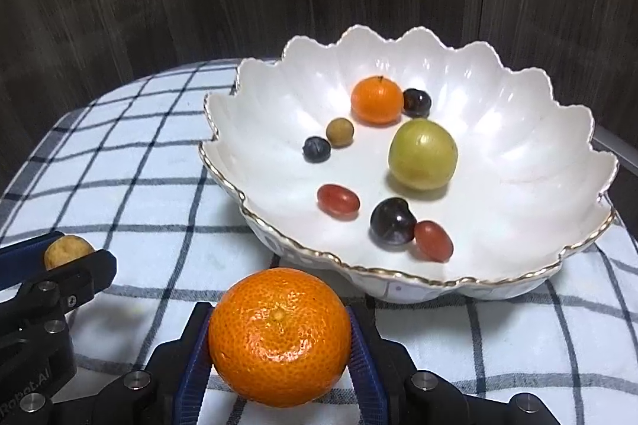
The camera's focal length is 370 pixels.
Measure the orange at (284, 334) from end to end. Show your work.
Actual span ≈ 4.1 cm
Edges: (218, 372), (342, 303)
Apparent span = √((342 − 218)² + (372 − 303)²) = 142 px
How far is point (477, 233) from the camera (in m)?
0.21
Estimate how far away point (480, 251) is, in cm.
19.8
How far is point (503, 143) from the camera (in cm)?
26.1
